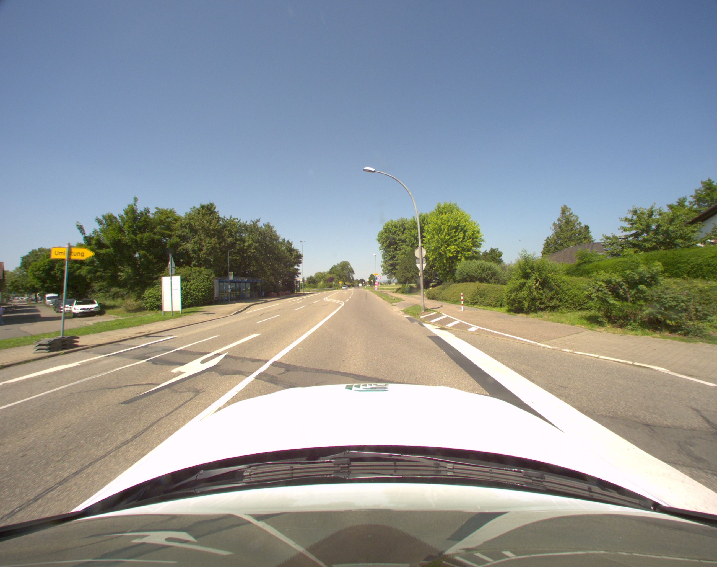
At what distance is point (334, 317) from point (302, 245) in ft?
191

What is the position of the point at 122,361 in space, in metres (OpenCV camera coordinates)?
(-5.35, 1.74, 5.96)

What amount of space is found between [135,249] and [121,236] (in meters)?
1.37

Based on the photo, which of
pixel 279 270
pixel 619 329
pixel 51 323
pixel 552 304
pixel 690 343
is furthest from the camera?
pixel 279 270

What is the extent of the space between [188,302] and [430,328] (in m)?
22.4

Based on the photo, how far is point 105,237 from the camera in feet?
68.2

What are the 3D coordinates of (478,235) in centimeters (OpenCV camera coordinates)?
(1546, -611, 3609)

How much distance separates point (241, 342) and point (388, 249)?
45.2 metres

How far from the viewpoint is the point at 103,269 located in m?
22.5

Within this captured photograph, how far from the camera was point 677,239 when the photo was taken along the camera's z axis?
1591 cm

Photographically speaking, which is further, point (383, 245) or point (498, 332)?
point (383, 245)

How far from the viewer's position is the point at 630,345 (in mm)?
6005

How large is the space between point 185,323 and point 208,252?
15138mm

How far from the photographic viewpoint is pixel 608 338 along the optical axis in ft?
22.3

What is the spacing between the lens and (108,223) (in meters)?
21.3

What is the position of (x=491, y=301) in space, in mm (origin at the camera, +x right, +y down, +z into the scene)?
(7568, 1145, 15927)

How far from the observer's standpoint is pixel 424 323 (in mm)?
10813

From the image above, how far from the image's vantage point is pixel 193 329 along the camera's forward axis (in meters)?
10.8

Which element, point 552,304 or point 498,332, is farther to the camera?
point 552,304

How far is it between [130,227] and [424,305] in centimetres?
2491

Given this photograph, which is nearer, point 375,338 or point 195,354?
point 195,354

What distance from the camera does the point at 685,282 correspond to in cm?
1073

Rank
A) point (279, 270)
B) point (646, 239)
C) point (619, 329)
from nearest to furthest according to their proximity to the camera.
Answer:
point (619, 329) → point (646, 239) → point (279, 270)
